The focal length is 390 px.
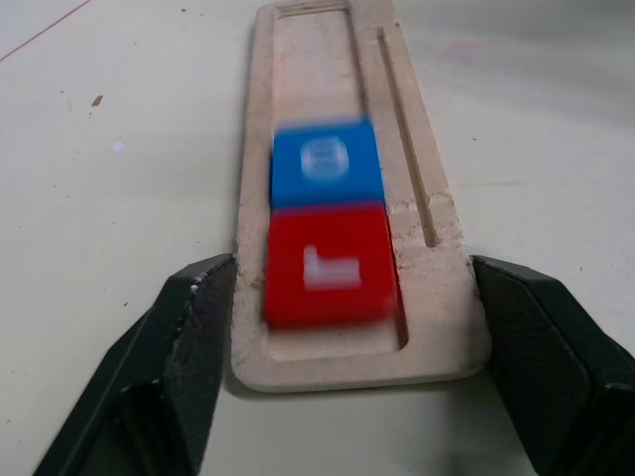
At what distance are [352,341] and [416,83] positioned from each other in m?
0.093

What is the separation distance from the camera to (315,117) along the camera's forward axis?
137 mm

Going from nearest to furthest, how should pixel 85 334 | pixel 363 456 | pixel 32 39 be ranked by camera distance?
pixel 363 456, pixel 85 334, pixel 32 39

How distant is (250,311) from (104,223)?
0.190ft

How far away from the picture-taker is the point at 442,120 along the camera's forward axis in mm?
129

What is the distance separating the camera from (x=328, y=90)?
0.471 feet

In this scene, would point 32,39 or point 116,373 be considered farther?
point 32,39

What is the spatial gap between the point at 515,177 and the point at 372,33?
84 millimetres

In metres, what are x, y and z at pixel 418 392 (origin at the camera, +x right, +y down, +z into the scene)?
(0.022, 0.034, 0.087)

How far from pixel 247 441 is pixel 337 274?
0.042 m

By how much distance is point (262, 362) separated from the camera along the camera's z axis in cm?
8.9

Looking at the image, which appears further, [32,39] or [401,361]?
[32,39]

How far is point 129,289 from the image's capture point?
0.106 metres

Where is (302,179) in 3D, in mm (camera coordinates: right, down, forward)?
(-4, -16, 107)

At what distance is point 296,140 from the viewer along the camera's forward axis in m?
0.115

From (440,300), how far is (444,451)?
0.032 meters

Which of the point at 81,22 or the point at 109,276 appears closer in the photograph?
the point at 109,276

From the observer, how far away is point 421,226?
0.341 ft

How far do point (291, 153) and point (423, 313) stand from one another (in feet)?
0.188

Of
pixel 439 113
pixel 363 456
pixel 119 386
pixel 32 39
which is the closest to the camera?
pixel 119 386

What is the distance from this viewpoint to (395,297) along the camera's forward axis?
8.9cm

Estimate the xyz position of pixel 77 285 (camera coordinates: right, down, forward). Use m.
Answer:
(-0.067, 0.013, 0.109)

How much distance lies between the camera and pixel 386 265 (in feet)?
0.302
